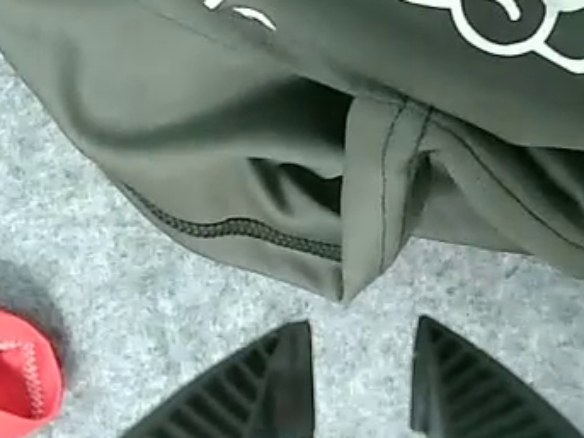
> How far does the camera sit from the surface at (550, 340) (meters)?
The surface at (550, 340) sits about 0.231 m away.
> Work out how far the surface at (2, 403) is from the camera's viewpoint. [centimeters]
The depth is 24.7 cm.
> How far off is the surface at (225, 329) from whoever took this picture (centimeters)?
Looks like 24.5 cm.
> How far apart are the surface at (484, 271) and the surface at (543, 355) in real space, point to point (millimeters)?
The distance is about 33 mm.
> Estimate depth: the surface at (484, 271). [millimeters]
229 mm, roughly.
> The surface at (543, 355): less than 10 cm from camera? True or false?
False.
